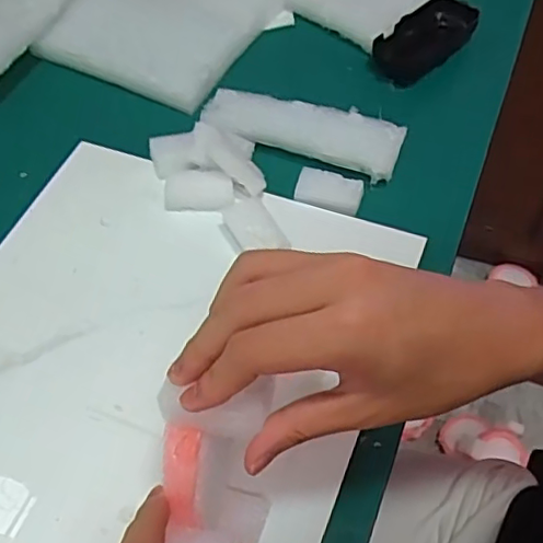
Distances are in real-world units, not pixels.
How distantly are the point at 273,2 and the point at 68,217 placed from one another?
0.32 meters

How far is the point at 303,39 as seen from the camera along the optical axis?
25.53 inches

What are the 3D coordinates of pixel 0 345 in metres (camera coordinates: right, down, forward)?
(-0.185, 0.051, 0.440)

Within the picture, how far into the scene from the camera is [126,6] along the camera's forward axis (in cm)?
64.8

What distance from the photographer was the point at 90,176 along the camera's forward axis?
1.752 feet

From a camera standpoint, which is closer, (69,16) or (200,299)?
(200,299)

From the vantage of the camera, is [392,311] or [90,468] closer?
[392,311]

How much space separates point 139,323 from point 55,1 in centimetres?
36.4

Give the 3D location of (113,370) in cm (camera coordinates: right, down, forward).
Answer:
(-10.5, 6.6, 42.6)

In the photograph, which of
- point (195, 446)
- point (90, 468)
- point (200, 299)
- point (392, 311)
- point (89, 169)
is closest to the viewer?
point (392, 311)

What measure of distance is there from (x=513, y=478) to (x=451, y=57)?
0.38 metres

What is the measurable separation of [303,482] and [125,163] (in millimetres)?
307

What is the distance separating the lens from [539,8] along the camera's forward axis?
2.746 ft

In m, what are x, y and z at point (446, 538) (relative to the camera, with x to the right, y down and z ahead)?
(0.137, 0.209, 0.491)

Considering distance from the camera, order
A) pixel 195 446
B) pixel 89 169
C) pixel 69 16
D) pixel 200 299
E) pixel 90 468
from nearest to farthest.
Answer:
1. pixel 195 446
2. pixel 90 468
3. pixel 200 299
4. pixel 89 169
5. pixel 69 16

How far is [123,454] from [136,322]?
9.7cm

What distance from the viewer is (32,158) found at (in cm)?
56.2

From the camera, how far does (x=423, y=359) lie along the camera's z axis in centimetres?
24.4

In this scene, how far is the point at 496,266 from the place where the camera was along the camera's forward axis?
1.37 m

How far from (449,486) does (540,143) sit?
0.64 metres

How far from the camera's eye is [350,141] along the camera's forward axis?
0.52m

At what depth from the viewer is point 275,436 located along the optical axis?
26.9cm

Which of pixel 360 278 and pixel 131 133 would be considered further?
pixel 131 133
